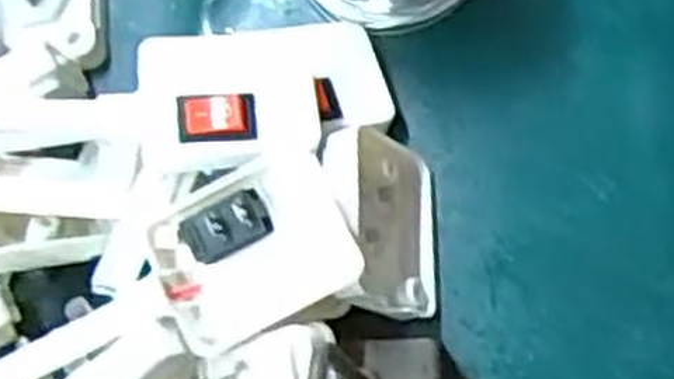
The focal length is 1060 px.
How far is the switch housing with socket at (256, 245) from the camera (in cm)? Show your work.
Edges: (161, 294), (341, 208)
True size: about 5.0 cm
Size in the image = sqrt((341 - 161)^2 + (294 - 208)^2) = 199 px
Distance from the camera = focal length * true size / size in the image = 1060 * 5.0 / 199 = 26.6 cm
